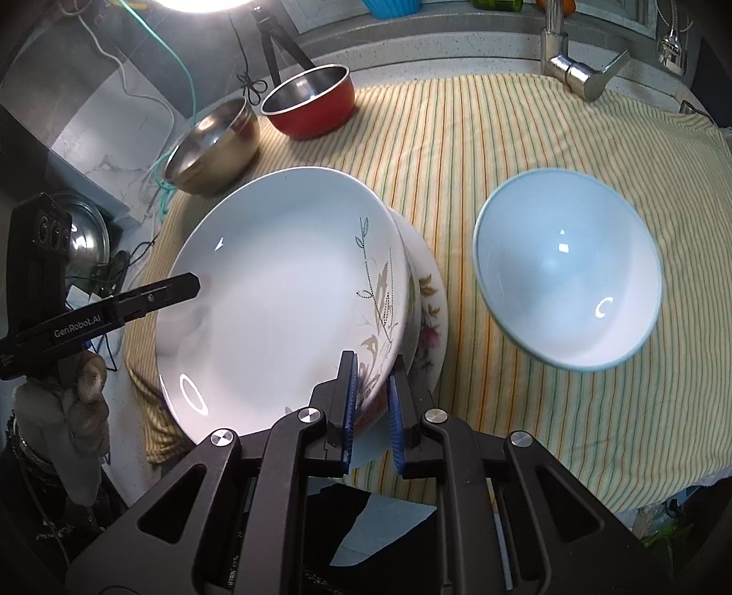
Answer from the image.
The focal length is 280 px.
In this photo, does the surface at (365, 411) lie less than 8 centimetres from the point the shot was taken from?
nope

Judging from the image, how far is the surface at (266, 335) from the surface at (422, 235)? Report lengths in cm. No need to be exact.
12 centimetres

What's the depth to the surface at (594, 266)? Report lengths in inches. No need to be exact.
5 inches

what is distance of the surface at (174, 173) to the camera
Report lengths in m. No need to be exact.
0.28 metres

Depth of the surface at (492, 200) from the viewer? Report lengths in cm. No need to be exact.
13 centimetres

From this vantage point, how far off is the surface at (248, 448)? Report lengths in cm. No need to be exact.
7 centimetres

